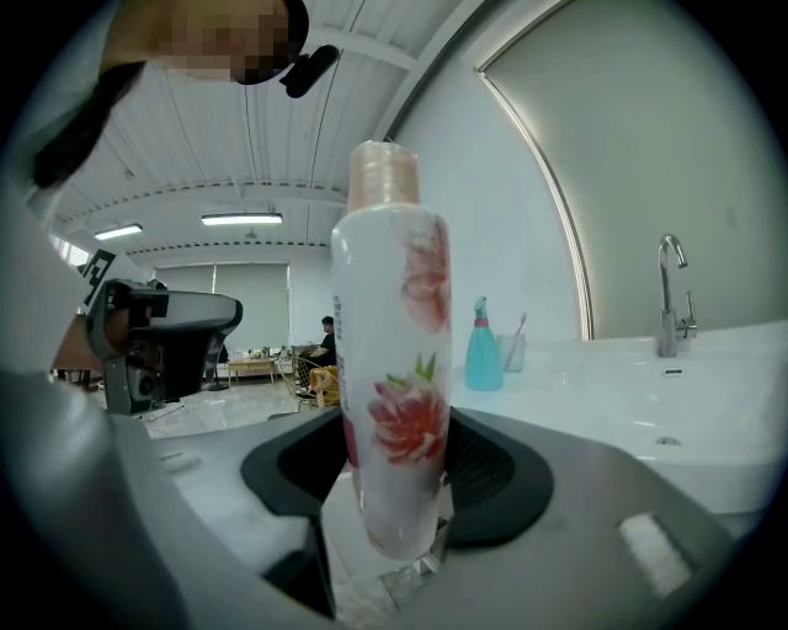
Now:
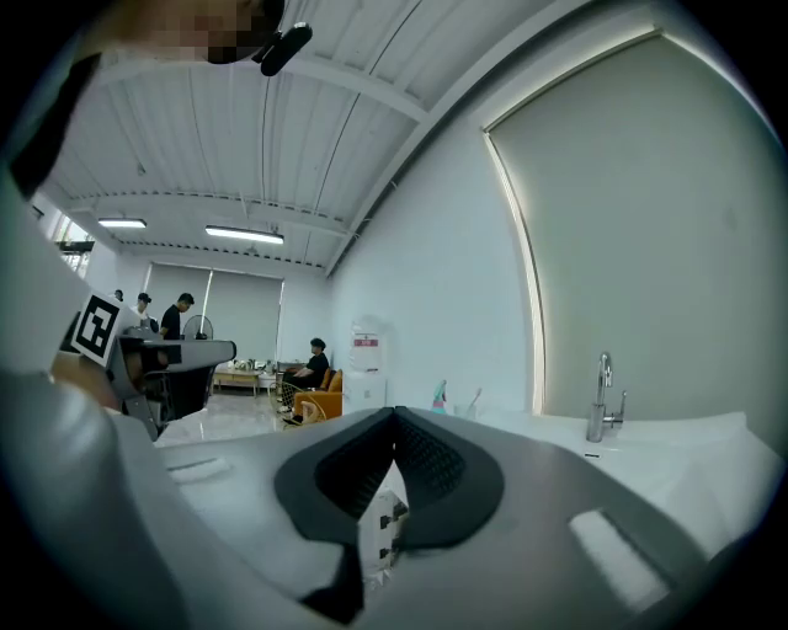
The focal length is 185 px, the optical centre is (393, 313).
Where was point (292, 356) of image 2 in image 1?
[306, 338]
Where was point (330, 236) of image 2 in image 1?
[330, 208]
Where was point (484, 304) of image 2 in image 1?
[509, 227]
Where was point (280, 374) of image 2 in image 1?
[295, 358]
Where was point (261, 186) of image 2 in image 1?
[252, 166]
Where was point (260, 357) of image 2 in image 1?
[274, 344]
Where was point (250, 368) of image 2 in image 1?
[265, 356]
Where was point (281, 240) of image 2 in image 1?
[279, 219]
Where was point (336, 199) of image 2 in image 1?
[331, 168]
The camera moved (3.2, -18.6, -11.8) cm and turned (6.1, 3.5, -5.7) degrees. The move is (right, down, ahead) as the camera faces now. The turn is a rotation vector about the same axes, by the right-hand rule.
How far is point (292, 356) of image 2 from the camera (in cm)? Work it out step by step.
In image 1: (306, 338)
Lens distortion: too large to triangulate
Depth by eye: about 374.3 cm
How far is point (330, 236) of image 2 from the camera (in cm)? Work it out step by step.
In image 1: (330, 208)
Lens distortion: too large to triangulate
Depth by eye: about 304.8 cm
